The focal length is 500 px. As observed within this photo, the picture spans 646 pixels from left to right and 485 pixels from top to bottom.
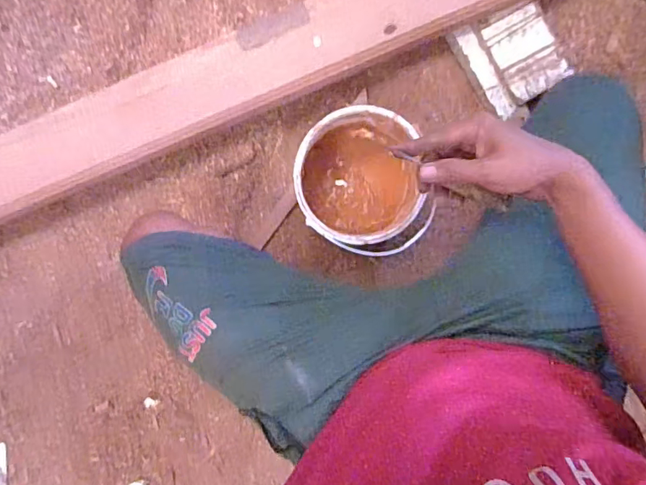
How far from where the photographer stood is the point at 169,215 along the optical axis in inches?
25.77

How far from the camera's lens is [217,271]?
22.82 inches

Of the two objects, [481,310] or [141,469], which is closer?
[481,310]

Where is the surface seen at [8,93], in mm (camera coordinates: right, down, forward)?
(-584, -276, 920)

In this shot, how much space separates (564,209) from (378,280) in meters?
0.447

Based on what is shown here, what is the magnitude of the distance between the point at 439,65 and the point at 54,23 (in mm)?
703

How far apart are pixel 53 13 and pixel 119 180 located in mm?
333

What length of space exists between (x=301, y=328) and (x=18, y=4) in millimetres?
831

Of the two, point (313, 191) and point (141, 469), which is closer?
point (313, 191)

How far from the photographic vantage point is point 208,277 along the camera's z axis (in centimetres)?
57.9

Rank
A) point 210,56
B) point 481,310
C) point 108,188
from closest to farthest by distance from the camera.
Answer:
point 481,310 → point 210,56 → point 108,188

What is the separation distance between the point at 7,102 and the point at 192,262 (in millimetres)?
619

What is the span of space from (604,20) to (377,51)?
38.5 cm

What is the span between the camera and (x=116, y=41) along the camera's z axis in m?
0.905

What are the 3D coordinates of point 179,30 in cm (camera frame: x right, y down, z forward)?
(-25.8, -37.9, 90.0)

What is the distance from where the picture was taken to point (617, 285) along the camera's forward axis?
433mm

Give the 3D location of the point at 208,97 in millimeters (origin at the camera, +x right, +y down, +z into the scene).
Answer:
(-190, -238, 824)

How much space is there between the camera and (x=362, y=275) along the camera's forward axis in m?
0.873

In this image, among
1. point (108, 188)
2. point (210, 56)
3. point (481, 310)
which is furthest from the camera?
point (108, 188)

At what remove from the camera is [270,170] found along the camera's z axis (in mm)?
880

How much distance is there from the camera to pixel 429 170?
47.3cm

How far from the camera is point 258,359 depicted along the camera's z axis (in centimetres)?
58.0

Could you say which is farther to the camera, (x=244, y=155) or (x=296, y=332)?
(x=244, y=155)
